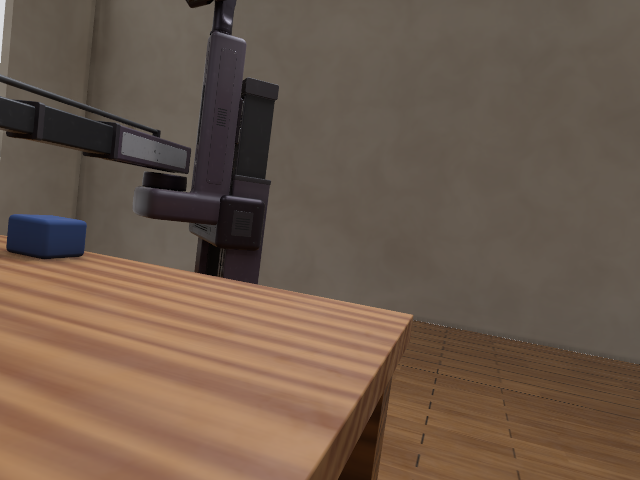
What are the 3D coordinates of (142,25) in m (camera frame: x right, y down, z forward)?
(-1.850, -2.235, 4.748)

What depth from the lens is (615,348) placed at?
11.425ft

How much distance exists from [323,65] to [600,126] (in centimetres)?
232.8

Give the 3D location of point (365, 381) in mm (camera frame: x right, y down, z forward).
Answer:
(36, 111, 356)

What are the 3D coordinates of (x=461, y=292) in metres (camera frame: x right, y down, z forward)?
(1.187, 0.440, 3.823)

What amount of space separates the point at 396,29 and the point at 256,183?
309.3 centimetres

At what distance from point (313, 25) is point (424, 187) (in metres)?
1.810

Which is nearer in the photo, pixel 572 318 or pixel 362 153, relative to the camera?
pixel 572 318

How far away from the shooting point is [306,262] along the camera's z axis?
167.19 inches

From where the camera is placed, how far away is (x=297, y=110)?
4.238 metres

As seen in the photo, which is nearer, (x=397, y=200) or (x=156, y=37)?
(x=397, y=200)

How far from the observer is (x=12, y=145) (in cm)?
428.4

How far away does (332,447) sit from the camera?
0.849ft

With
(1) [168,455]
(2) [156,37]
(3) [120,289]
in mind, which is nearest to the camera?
(1) [168,455]

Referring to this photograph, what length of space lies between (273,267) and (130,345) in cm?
400.0

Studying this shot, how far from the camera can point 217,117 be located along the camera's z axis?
1385 mm

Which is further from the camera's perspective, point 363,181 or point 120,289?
point 363,181

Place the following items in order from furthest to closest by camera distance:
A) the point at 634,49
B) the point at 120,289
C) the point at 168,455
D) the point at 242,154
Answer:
the point at 634,49 → the point at 242,154 → the point at 120,289 → the point at 168,455

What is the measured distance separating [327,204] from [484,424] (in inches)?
99.43

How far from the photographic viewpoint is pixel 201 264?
1.764 meters

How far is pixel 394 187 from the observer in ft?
13.043

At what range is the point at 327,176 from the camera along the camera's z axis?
416.3 cm

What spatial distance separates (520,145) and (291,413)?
151.21 inches
